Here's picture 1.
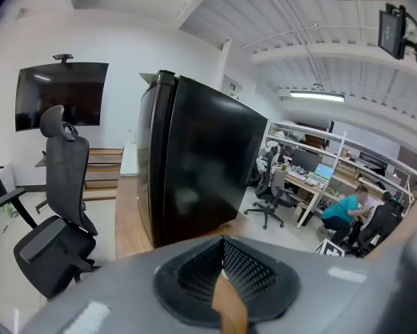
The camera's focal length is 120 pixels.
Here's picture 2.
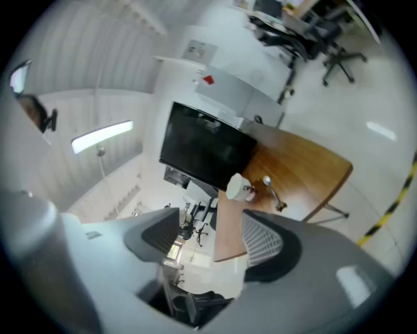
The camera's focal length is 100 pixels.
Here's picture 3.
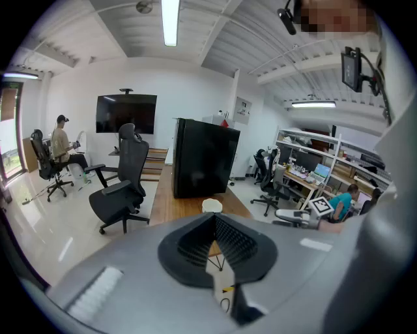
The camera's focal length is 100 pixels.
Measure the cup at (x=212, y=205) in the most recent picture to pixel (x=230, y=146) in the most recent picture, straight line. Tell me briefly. roughly 0.36 m
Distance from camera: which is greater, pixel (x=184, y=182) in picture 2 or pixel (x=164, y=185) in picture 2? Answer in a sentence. Pixel (x=164, y=185) in picture 2 is more distant.
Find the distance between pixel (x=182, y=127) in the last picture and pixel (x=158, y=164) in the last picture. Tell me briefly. Somewhere around 1.82 m.
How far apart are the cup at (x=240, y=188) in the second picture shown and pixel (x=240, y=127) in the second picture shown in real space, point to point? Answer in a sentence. The distance is about 0.85 m.
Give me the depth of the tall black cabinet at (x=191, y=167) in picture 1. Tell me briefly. Maybe 0.29 m.
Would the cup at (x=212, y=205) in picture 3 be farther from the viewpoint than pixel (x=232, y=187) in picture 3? No.
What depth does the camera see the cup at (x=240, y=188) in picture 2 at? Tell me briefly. About 0.32 m from the camera.
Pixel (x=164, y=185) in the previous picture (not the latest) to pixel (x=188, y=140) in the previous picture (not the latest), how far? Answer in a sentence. It comes to 3.12 m.
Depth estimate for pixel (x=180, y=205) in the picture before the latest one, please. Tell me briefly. 3.50 m or so.
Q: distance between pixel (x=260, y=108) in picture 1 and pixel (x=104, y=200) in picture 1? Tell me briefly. Approximately 3.67 m.
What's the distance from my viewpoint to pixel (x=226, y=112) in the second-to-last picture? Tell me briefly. About 1.01 m from the camera.
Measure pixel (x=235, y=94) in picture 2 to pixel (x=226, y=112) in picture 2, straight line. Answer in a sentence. That's roughly 0.61 m.
